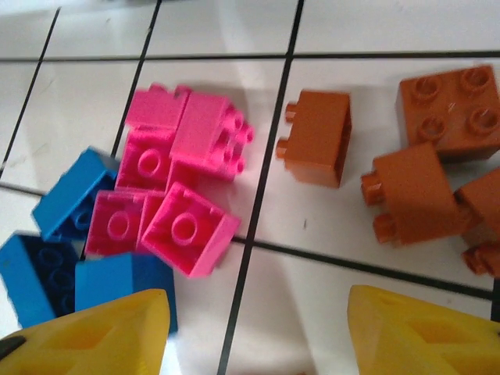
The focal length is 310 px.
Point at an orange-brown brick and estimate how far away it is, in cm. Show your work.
Location: (450, 108)
Opposite edges: (442, 72), (458, 161)
Apparent span = √((458 − 442)² + (161 − 72)²) = 90 px
Real span ≈ 3.4 cm
Distance = focal length × real span / apparent span = 310 × 3.4 / 90 = 11.7 cm
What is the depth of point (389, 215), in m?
0.110
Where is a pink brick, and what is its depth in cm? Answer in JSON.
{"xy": [214, 132], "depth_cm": 13.2}
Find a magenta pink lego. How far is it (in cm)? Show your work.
Location: (190, 232)
Opposite edges: (156, 213), (223, 253)
Apparent span = √((223 − 156)² + (253 − 213)²) = 78 px
Real span ≈ 3.6 cm
Distance = focal length × real span / apparent span = 310 × 3.6 / 78 = 14.3 cm
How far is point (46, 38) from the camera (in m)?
0.241
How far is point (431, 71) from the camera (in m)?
0.138
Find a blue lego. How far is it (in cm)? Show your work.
Location: (63, 212)
Opposite edges: (50, 240), (99, 151)
Apparent span = √((99 − 50)² + (240 − 151)²) = 102 px
Real span ≈ 5.1 cm
Distance = focal length × real span / apparent span = 310 × 5.1 / 102 = 15.5 cm
